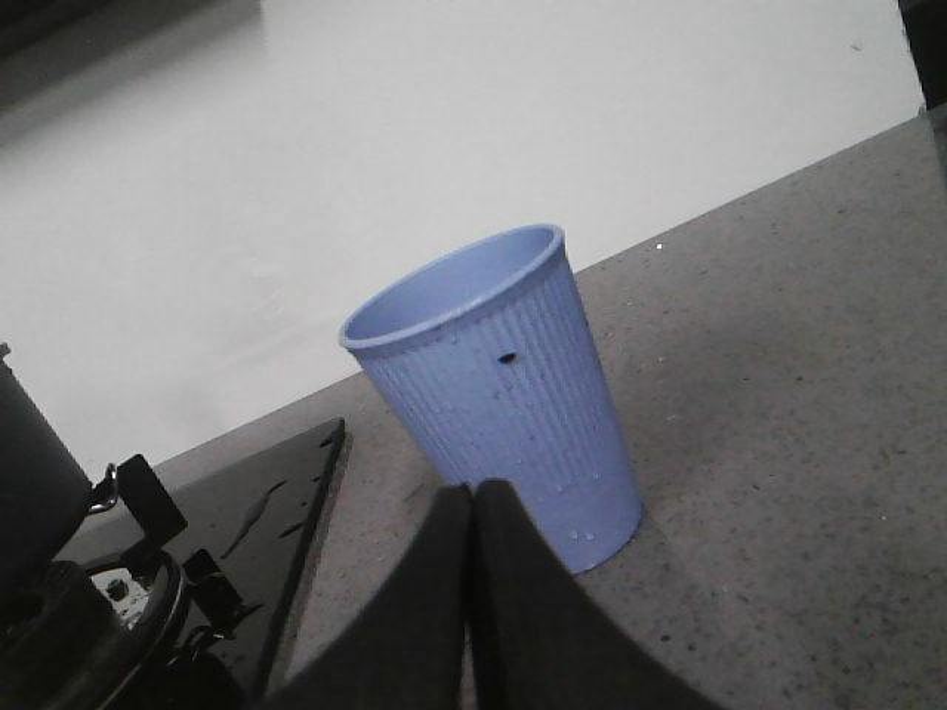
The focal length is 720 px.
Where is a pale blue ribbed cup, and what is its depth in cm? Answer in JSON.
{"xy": [478, 348], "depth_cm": 20.7}
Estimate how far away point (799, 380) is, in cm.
29.3
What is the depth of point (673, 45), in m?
0.531
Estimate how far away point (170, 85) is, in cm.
51.6
